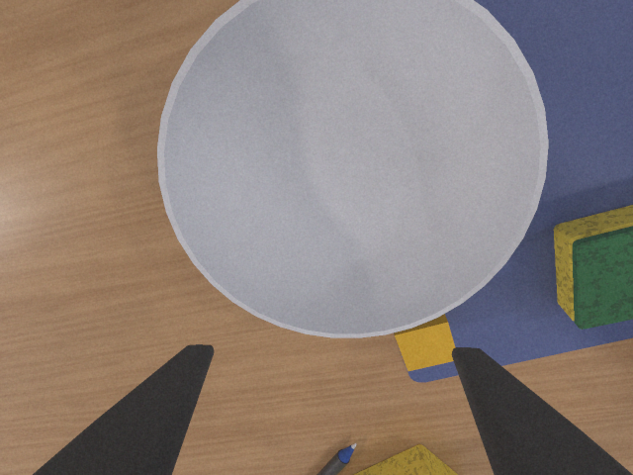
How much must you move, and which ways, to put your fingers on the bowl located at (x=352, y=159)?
0.011 m to the right, then 0.014 m up, then 0.124 m forward
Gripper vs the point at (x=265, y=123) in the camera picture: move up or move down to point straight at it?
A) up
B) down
A
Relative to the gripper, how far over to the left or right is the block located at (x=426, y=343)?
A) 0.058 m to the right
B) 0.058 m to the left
A
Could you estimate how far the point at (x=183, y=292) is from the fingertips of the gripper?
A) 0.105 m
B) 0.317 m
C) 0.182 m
C
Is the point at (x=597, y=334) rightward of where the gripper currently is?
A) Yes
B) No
A
